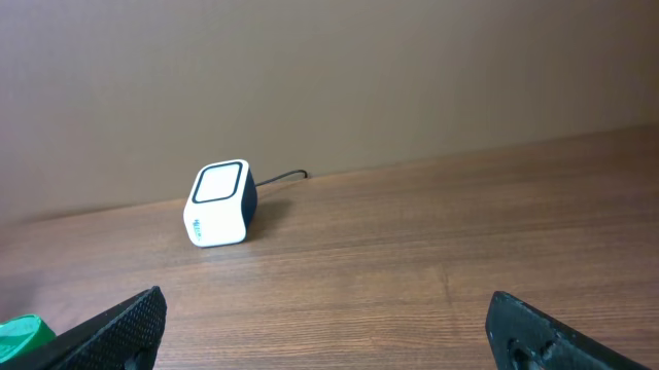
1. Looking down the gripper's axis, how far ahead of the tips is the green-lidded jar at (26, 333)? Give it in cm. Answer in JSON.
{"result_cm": 13.1}
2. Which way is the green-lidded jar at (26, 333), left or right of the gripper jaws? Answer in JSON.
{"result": "left"}
